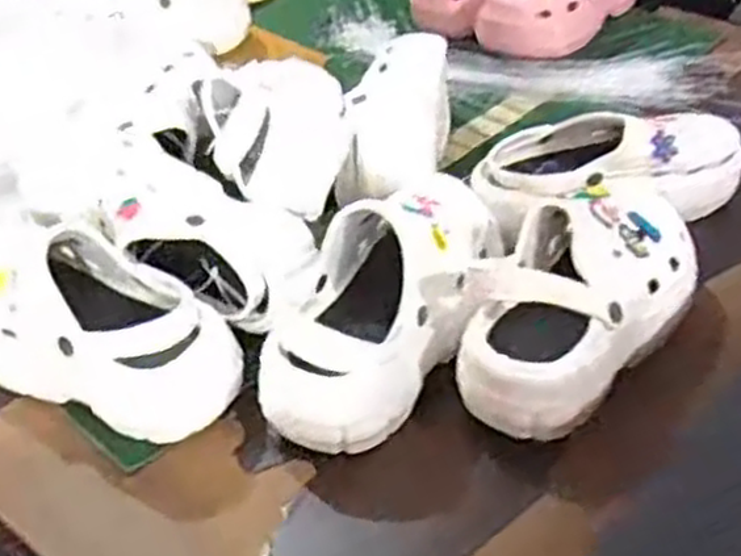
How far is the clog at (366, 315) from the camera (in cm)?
69.5
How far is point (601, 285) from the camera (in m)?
0.646
